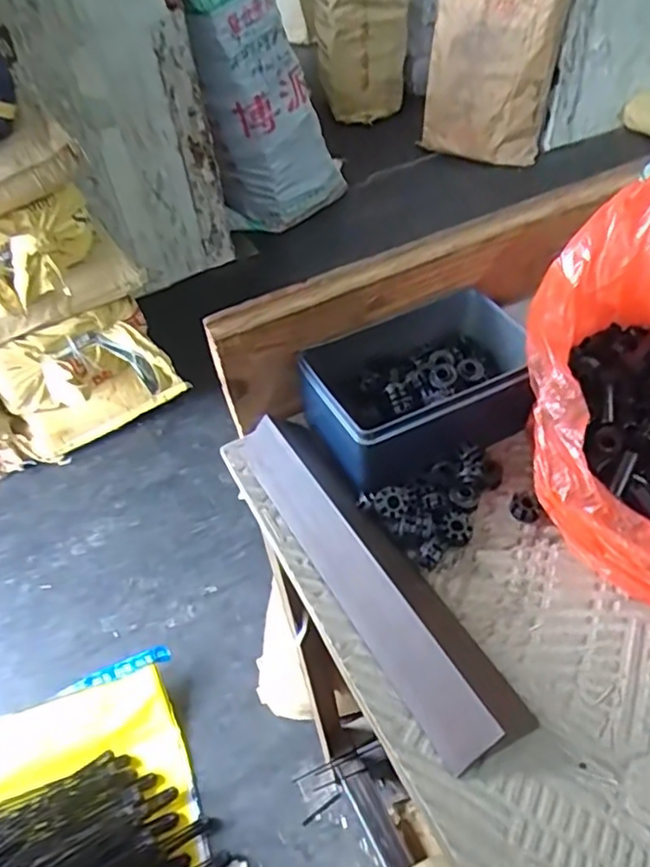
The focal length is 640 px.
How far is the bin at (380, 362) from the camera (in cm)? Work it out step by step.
Edges: (306, 420), (525, 335)
Physical span ≈ 15.9 cm
Span in pixels = √((525 − 306)² + (420 − 335)²) = 235 px
Distance from the camera = focal length × physical span ÷ span in pixels = 640 × 15.9 ÷ 235 = 43.3 cm
